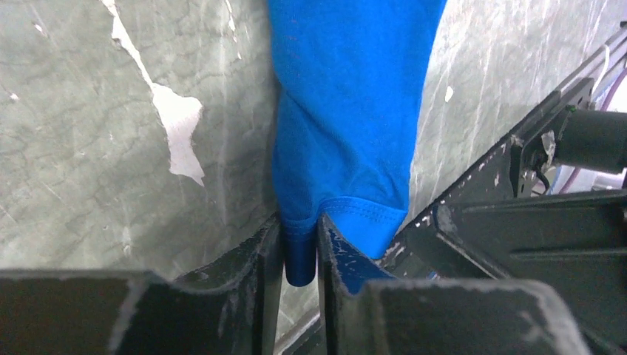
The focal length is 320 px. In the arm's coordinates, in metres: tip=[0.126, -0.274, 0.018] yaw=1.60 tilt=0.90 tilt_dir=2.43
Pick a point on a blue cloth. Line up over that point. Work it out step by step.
Blue cloth: pixel (351, 46)
Spot straight below the gripper: (289, 211)
Gap right in the image ≈ 0.024 m
Gap up in the image ≈ 0.076 m
Image right, in the arm's axes = (cos(yaw), sin(yaw)) = (cos(1.60), sin(1.60)) = (-0.029, 1.000)
Image up, in the arm's axes = (-sin(yaw), cos(yaw)) = (-1.000, -0.029)
Move = gap right · image right + gap up · image up = 0.024 · (-0.029, 1.000) + 0.076 · (-1.000, -0.029) = (-0.077, 0.022) m
Target = tip + move = (0.126, -0.274) + (-0.077, 0.022) = (0.049, -0.252) m
Length of the move = √((-0.077)² + 0.022²) = 0.080 m
Lined up before the move (within 0.02 m)? 0.080 ≥ 0.02, so no
